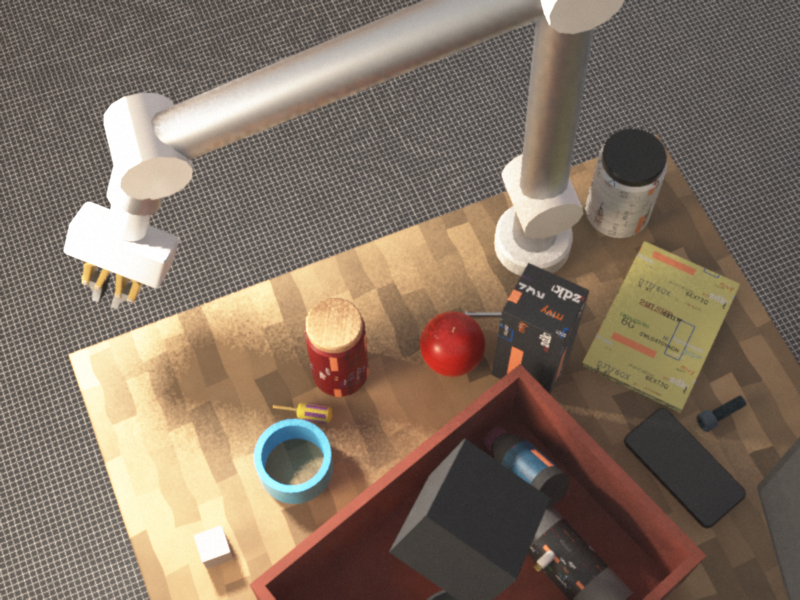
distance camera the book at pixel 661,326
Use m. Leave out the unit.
1.58
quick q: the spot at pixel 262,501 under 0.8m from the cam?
no
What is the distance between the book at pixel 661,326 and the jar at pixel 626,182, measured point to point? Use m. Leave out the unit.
0.20
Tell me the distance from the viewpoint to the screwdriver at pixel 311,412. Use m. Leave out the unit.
1.52
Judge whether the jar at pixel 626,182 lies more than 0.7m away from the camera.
yes
